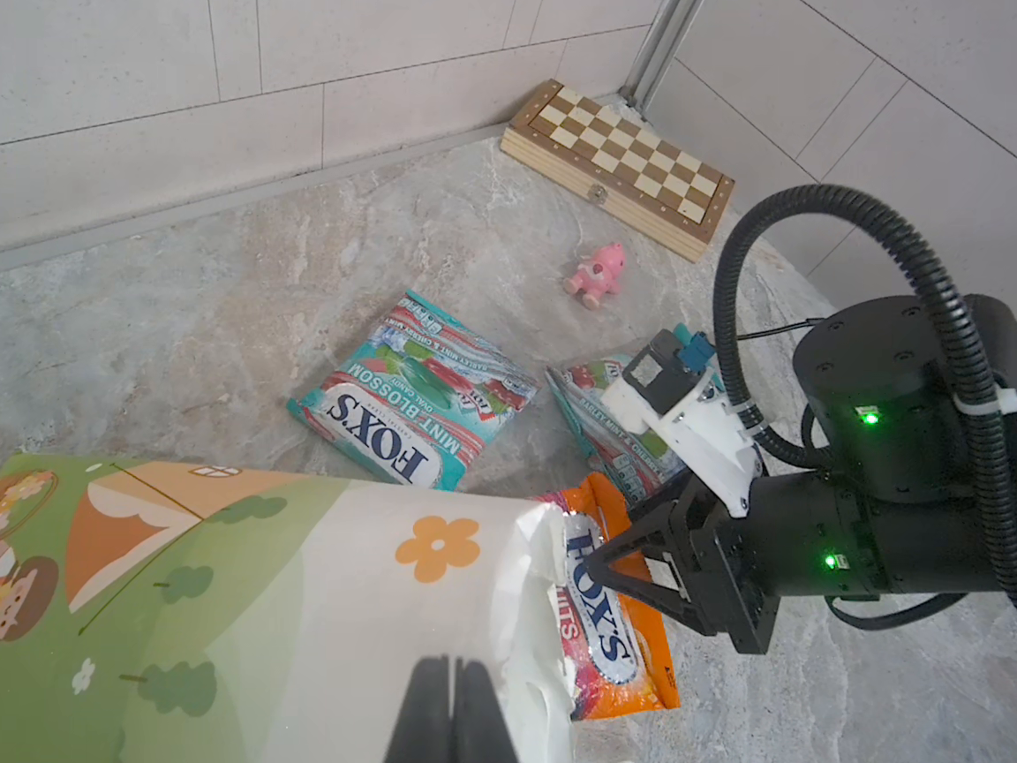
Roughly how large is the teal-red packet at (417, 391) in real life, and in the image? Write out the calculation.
Real span ≈ 14.2 cm
Opposite edges: (358, 463), (468, 331)
Apparent span = √((468 - 358)² + (463 - 331)²) = 172 px
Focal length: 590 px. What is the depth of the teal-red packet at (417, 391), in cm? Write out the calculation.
Distance = focal length · real span / apparent span = 590 · 14.2 / 172 = 48.7 cm
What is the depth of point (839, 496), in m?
0.260
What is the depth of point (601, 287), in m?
0.560
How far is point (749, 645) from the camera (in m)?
0.283
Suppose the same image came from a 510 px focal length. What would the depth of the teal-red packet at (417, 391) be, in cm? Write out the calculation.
Distance = focal length · real span / apparent span = 510 · 14.2 / 172 = 42.1 cm
